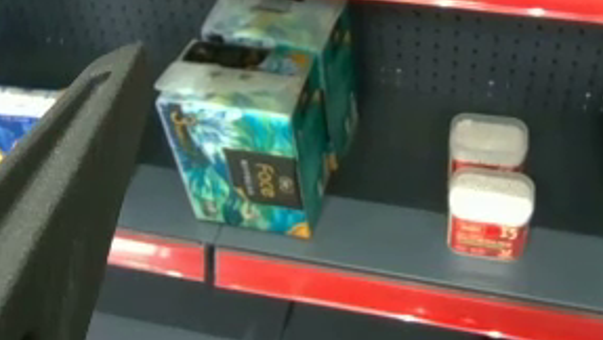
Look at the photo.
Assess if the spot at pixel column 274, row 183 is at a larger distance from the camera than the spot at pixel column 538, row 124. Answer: no
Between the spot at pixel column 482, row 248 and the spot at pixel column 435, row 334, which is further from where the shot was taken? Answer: the spot at pixel column 435, row 334
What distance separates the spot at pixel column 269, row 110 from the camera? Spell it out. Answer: sixty-four centimetres
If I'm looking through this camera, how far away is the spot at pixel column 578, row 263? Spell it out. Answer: seventy-one centimetres
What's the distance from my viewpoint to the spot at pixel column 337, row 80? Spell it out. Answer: seventy-eight centimetres
